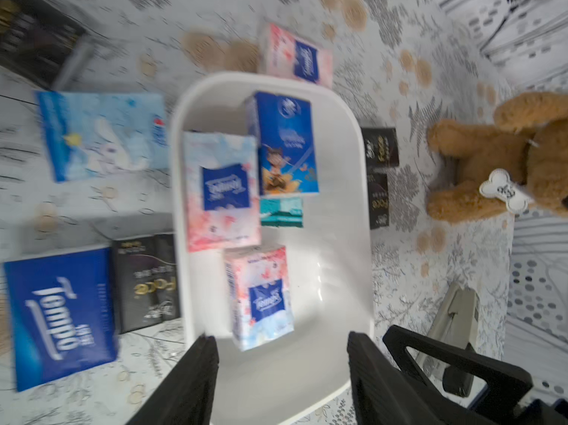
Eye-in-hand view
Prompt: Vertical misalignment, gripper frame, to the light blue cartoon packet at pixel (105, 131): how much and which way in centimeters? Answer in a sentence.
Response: The gripper-frame vertical offset from the gripper line to the light blue cartoon packet at pixel (105, 131) comes out to 5.2 cm up.

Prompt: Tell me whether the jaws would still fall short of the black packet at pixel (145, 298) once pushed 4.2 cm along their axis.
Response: Yes

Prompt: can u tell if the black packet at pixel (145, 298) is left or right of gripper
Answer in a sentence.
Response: Measured against the claw, the black packet at pixel (145, 298) lies left.

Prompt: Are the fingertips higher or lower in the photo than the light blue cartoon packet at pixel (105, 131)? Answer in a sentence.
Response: The fingertips are lower in the photo.

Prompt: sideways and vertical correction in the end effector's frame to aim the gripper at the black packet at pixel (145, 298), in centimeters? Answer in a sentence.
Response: To line the gripper up with the black packet at pixel (145, 298) in its own frame, it should move 9.5 cm to the left and 5.2 cm down.

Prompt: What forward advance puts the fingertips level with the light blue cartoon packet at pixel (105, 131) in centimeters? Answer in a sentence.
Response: Projected onto the approach axis, the distance from the fingertips to the light blue cartoon packet at pixel (105, 131) comes to 10.6 cm.

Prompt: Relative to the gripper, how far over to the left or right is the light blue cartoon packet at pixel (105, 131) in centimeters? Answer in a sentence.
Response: The lateral move that lines the hand up with the light blue cartoon packet at pixel (105, 131) is 11.3 cm to the left.

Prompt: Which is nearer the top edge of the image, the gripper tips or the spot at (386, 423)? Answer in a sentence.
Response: The gripper tips are nearer the top of the image than the spot at (386, 423).

